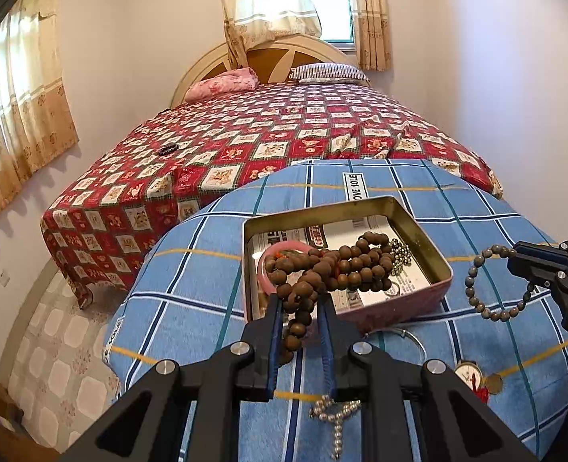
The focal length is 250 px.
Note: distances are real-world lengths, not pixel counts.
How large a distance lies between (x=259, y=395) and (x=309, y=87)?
190.7 cm

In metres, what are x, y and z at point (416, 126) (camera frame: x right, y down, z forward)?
(0.450, -0.365, 0.703)

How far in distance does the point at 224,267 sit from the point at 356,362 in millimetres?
243

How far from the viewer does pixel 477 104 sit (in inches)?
46.90

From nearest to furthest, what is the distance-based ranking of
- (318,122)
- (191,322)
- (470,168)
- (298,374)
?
(298,374) < (191,322) < (470,168) < (318,122)

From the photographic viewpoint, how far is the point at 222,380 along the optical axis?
6.0 cm

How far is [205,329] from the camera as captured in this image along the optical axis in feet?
0.749

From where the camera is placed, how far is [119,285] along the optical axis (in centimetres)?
82.0

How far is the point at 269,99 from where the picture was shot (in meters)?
1.248

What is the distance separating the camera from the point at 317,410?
15.8 cm

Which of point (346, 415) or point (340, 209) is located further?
point (340, 209)

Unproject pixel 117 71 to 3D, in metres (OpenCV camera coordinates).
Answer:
(-1.760, -1.663, 1.701)

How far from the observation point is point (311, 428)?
149 millimetres

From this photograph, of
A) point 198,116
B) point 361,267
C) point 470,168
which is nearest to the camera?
point 361,267

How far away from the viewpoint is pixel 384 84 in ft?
6.306

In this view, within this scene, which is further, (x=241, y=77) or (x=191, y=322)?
(x=241, y=77)

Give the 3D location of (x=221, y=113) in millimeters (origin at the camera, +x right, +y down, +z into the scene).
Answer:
(-331, -605, 1142)

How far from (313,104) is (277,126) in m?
0.442

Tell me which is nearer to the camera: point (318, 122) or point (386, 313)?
point (386, 313)

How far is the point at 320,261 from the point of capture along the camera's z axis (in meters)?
0.127

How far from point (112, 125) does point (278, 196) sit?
245.6 centimetres

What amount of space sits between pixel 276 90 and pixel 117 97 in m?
1.709

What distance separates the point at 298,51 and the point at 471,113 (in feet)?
5.118
